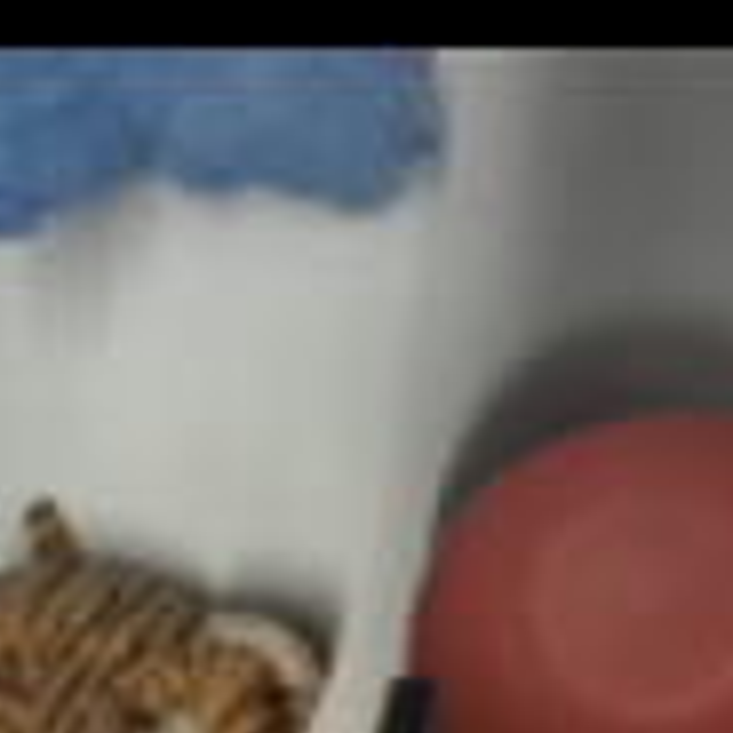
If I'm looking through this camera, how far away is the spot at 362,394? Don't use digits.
three hundred sixty-one millimetres
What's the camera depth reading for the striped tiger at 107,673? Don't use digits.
three hundred twenty-eight millimetres
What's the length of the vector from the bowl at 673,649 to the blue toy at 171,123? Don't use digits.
two hundred forty-seven millimetres
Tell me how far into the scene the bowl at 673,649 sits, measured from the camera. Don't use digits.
three hundred forty-six millimetres
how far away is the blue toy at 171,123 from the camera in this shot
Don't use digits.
three hundred eleven millimetres
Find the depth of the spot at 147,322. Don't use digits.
three hundred seventy-one millimetres
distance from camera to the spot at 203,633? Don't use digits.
three hundred forty-four millimetres
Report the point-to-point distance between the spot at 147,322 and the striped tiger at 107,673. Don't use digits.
one hundred twenty-six millimetres
